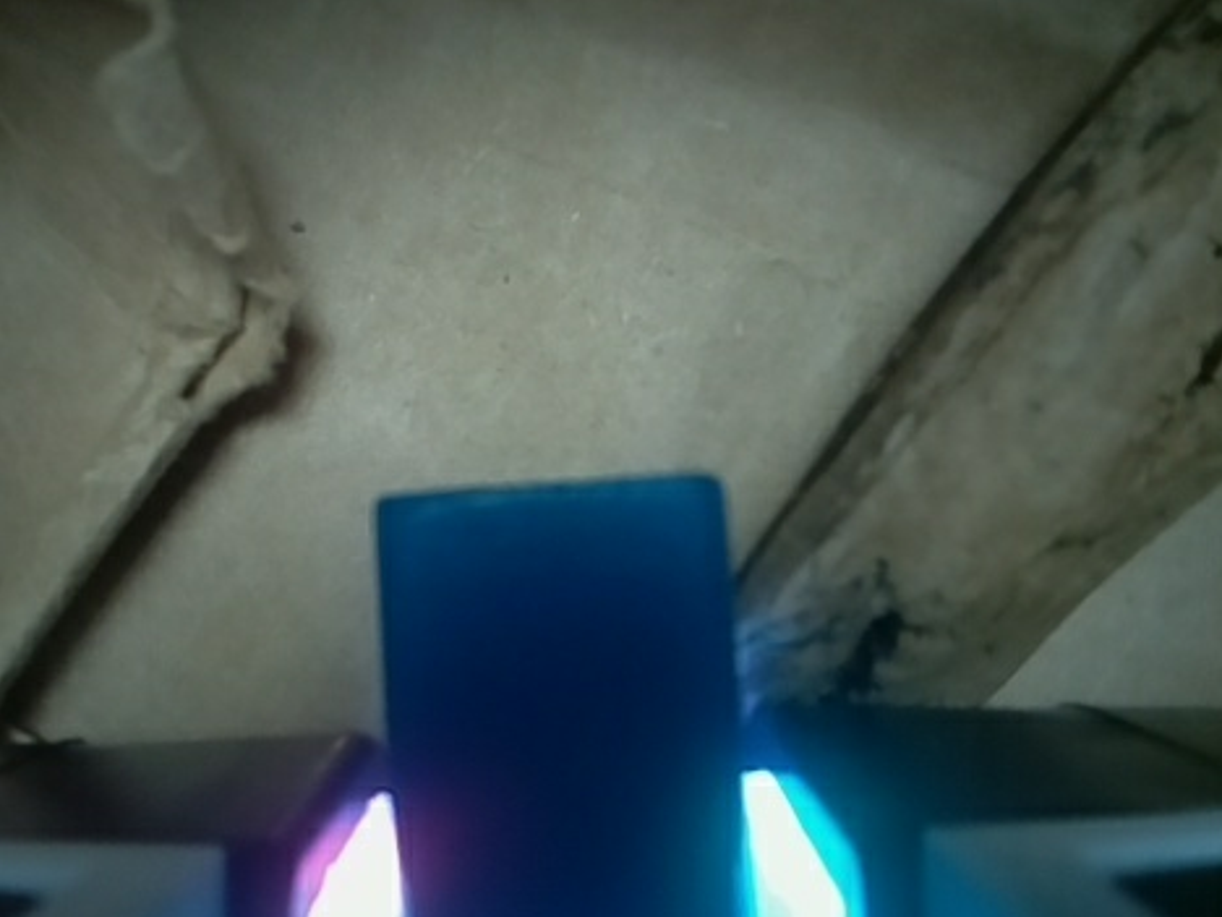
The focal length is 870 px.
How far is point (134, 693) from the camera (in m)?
0.06
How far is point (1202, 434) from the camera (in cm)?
6.0
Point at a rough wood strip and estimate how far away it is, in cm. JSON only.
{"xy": [1202, 252], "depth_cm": 5.8}
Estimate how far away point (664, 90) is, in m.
0.07
